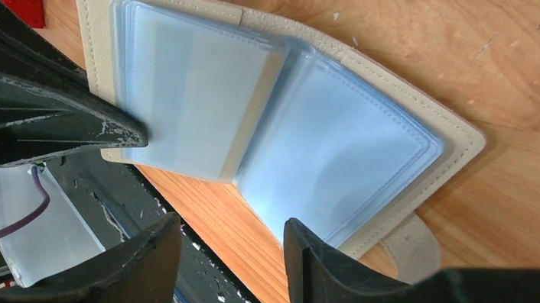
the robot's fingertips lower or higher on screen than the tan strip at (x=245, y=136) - Lower
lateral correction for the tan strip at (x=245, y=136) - Right 6 millimetres
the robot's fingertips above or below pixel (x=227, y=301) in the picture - Above
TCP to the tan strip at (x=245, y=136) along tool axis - 41 millimetres
